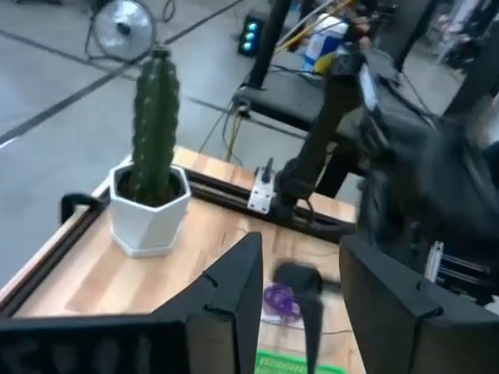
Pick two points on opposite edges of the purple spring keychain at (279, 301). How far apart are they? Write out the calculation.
True size: about 7.4 cm
Edges: (272, 285), (288, 321)
Size in pixels = sqrt((288 - 272)^2 + (321 - 285)^2) = 39 px
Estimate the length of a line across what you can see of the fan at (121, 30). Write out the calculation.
True size: about 53.4 cm
Edges: (90, 30), (155, 30)
Size in pixels = 155 - 90 = 65 px
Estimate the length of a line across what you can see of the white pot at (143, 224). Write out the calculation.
True size: about 12.4 cm
Edges: (111, 211), (185, 209)
Size in pixels = sqrt((185 - 111)^2 + (211 - 209)^2) = 74 px
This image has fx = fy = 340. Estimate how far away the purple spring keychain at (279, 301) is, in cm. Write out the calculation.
Depth = focal length * true size / size in pixels = 340 * 7.4 / 39 = 64.5 cm
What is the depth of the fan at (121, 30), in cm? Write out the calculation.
Depth = focal length * true size / size in pixels = 340 * 53.4 / 65 = 279.3 cm
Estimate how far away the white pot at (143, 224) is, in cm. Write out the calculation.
Depth = focal length * true size / size in pixels = 340 * 12.4 / 74 = 57.0 cm
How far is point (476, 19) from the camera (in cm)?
467.8
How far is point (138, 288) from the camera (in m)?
0.583
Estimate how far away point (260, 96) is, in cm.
102.9
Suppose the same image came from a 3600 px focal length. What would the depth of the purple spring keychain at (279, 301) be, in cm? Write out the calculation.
Depth = focal length * true size / size in pixels = 3600 * 7.4 / 39 = 683.1 cm
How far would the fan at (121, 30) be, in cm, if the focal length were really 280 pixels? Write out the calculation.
Depth = focal length * true size / size in pixels = 280 * 53.4 / 65 = 230.0 cm
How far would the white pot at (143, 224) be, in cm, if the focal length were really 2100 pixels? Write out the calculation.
Depth = focal length * true size / size in pixels = 2100 * 12.4 / 74 = 351.9 cm
